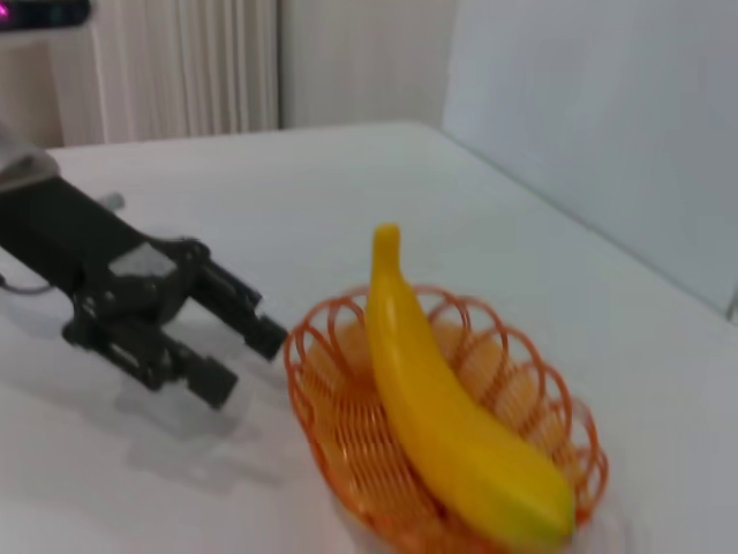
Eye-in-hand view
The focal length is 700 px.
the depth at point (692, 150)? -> Around 47.7 centimetres.
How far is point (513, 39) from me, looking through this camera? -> Around 62.5 centimetres.
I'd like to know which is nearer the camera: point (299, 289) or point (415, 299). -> Point (415, 299).
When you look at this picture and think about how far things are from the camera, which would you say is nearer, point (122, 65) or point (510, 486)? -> Point (510, 486).
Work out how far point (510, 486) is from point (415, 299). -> Around 11.8 centimetres.
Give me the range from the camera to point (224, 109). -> Around 172.1 centimetres.
